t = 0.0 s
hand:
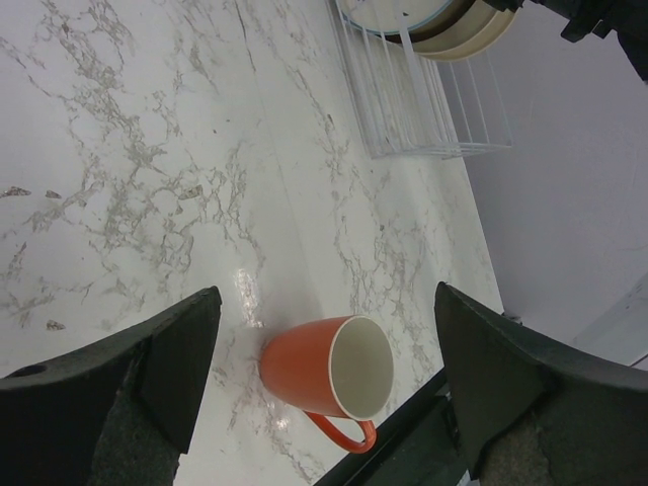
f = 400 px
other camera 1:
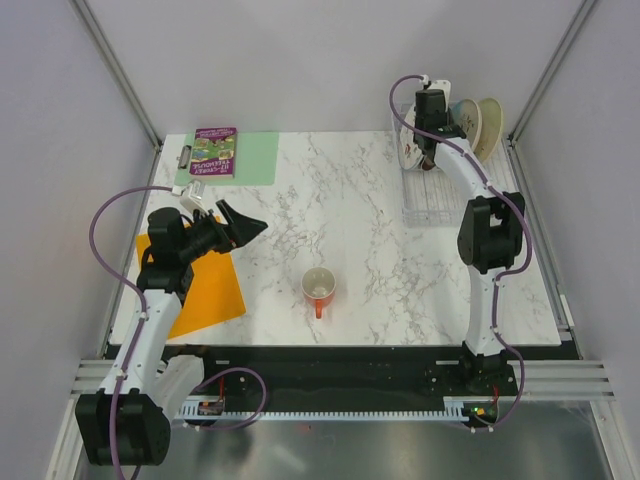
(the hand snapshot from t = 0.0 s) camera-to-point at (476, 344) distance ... 10.5 cm.
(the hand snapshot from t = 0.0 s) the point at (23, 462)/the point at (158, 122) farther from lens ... The point at (158, 122).
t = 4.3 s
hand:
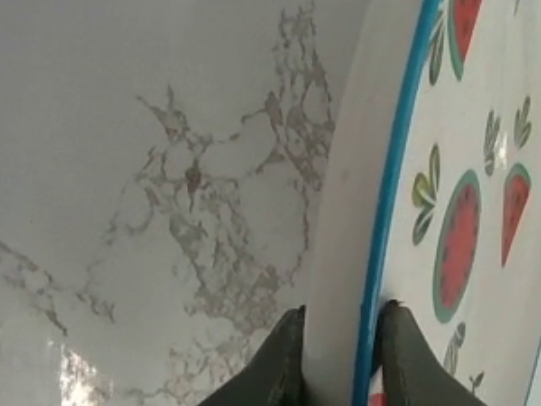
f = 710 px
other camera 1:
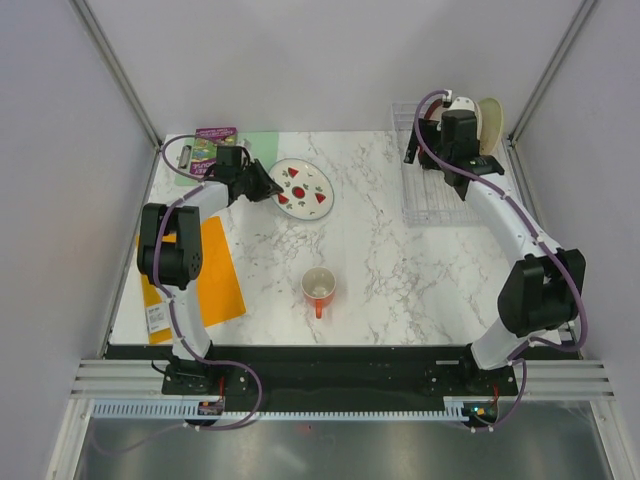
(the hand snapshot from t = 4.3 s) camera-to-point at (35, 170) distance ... 16.7 cm.
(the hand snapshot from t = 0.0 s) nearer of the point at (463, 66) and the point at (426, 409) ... The point at (426, 409).
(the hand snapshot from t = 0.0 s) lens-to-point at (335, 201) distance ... 49.3 cm.
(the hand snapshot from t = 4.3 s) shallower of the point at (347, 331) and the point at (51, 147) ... The point at (347, 331).
